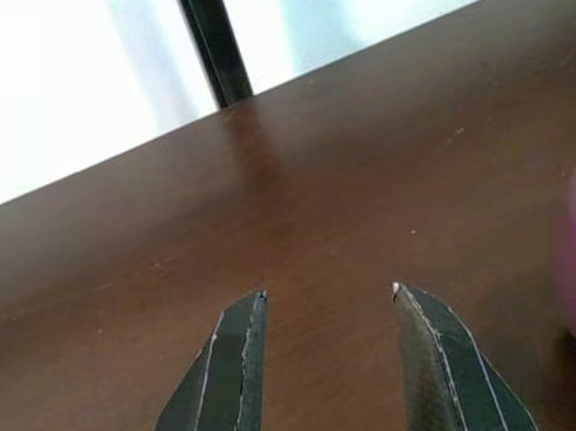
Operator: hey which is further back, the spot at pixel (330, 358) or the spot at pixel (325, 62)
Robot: The spot at pixel (325, 62).
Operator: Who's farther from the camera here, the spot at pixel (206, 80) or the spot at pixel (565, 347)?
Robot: The spot at pixel (206, 80).
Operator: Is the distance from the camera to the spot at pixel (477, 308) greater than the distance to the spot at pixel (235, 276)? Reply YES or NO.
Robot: NO.
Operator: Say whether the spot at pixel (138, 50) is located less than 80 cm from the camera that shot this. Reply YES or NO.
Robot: YES.
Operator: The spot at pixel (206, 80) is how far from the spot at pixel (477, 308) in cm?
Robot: 45.6 cm.
